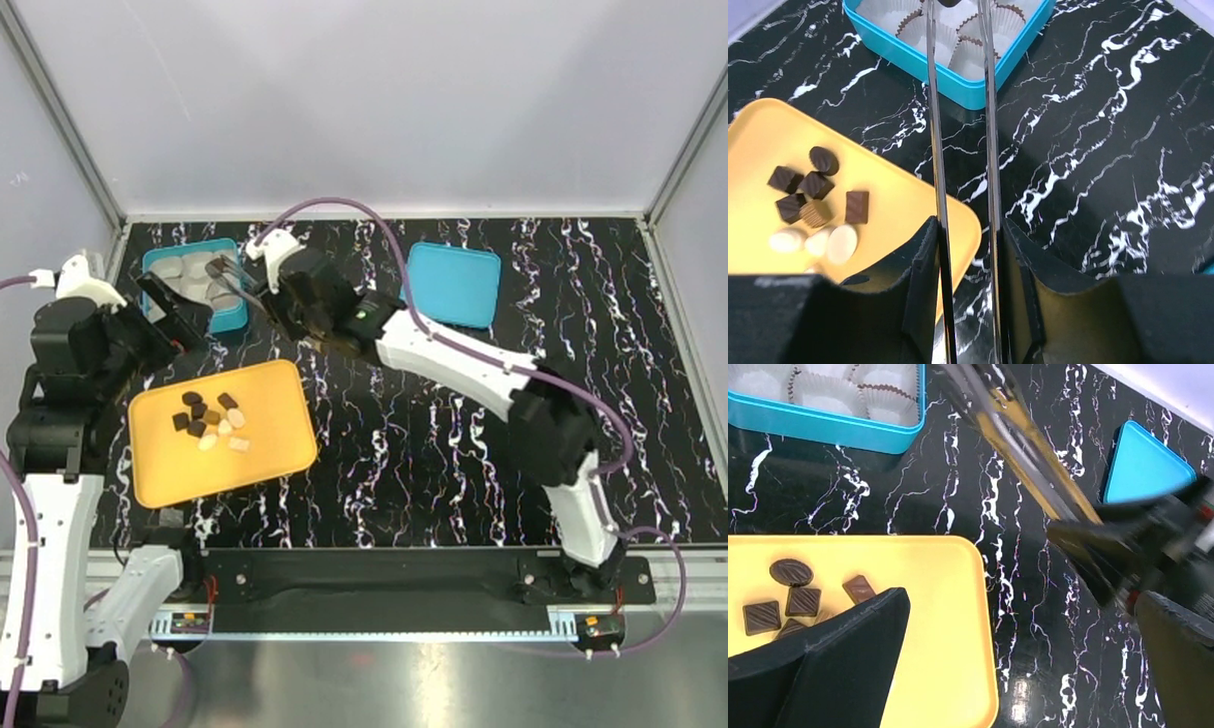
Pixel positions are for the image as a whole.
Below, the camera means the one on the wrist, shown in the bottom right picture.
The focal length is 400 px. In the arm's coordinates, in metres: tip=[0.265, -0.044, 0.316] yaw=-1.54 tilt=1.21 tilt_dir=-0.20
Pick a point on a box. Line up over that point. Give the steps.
Box: pixel (807, 427)
Spot straight below the gripper: (866, 639)
Gap right in the picture ≈ -0.083 m
Gap up in the picture ≈ 0.200 m
Picture right, in the arm's axes = (cos(yaw), sin(yaw)) = (cos(-1.54), sin(-1.54)) = (0.031, -1.000)
Picture up, in the arm's axes = (-sin(yaw), cos(yaw)) = (1.000, 0.031)
Move = gap right * picture right + gap up * picture up = -0.083 * (0.031, -1.000) + 0.200 * (1.000, 0.031) = (0.197, 0.089) m
Target = tip + move = (0.265, -0.044) + (0.197, 0.089) = (0.462, 0.045) m
Distance to move = sqrt(0.197^2 + 0.089^2) = 0.216 m
Already lined up (within 0.02 m)? 0.216 >= 0.02, so no
